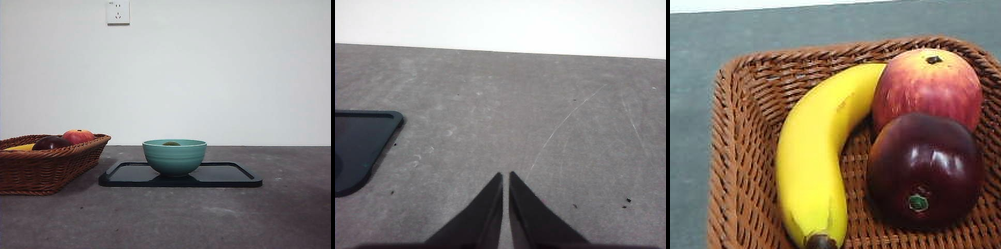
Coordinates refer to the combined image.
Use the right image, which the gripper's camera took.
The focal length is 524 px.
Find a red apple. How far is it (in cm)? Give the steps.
Location: (927, 87)
Opposite edges: (878, 87), (982, 90)
Span in the image = √((982 - 878)² + (90 - 87)²) = 104 px
Real span ≈ 6.5 cm
Depth = focal length × real span / span in the image = 524 × 6.5 / 104 = 32.8 cm
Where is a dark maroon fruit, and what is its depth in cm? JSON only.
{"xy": [924, 170], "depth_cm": 27.0}
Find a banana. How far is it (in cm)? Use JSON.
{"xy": [814, 151], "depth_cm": 29.9}
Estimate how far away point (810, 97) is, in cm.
35.0
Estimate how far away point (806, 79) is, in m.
0.397
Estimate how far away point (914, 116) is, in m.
0.292
